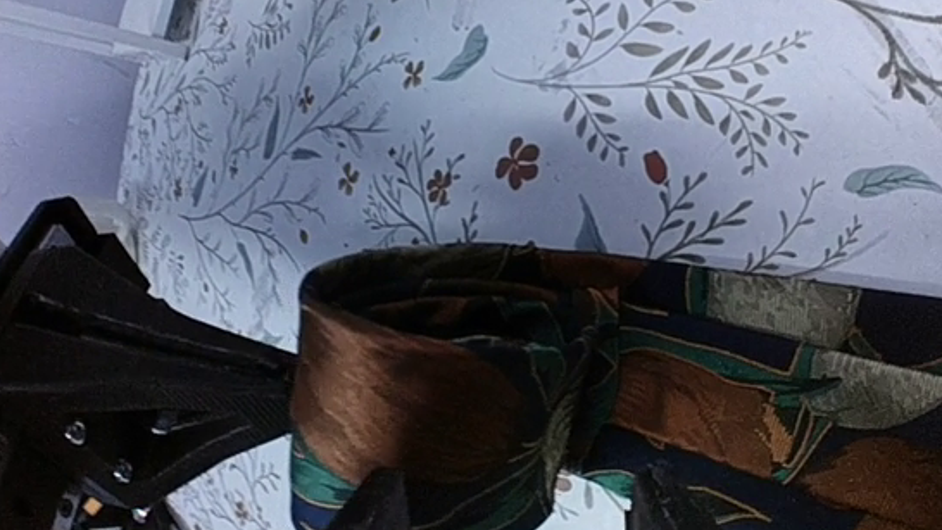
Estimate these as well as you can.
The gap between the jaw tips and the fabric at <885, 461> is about eight centimetres.
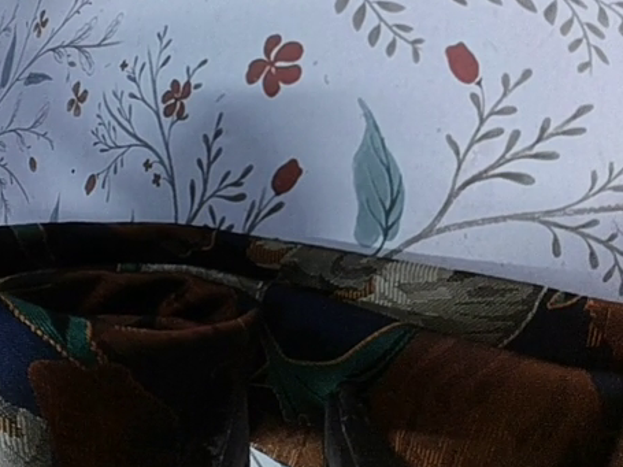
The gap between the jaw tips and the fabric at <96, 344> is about five centimetres.
